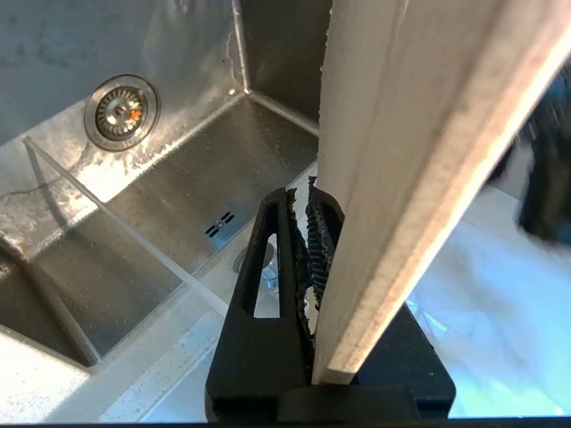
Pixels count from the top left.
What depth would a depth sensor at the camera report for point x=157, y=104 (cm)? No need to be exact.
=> Around 58 cm.
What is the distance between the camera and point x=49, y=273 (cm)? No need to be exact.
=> About 53 cm.
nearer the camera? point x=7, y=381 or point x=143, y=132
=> Point x=7, y=381 is in front.
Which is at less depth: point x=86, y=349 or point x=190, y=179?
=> That would be point x=86, y=349.
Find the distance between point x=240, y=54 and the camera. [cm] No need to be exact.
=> 65 cm.
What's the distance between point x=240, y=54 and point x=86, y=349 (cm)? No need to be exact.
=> ~51 cm
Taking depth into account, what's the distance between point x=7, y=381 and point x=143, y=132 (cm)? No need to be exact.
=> Roughly 38 cm.
